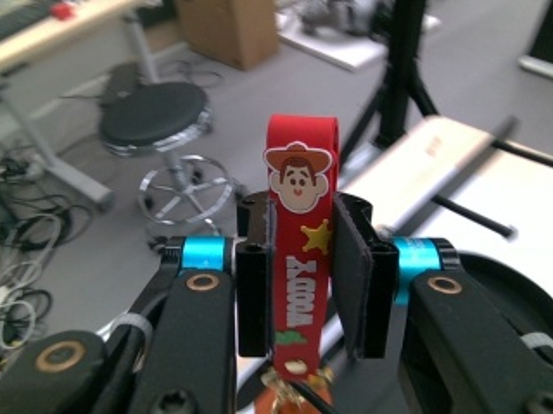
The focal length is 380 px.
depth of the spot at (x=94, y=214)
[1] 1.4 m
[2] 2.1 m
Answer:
[1] 1.4 m
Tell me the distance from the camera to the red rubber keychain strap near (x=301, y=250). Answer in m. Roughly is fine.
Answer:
0.1 m
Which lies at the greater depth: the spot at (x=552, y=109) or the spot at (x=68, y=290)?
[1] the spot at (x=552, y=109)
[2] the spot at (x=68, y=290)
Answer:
[1] the spot at (x=552, y=109)
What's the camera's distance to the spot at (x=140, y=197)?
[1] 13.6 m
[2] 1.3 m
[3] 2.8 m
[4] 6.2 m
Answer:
[2] 1.3 m
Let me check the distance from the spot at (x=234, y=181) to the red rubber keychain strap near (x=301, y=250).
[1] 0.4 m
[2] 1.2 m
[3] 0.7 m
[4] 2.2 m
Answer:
[2] 1.2 m
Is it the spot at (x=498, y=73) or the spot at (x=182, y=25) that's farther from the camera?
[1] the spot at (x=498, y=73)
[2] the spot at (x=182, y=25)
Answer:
[2] the spot at (x=182, y=25)
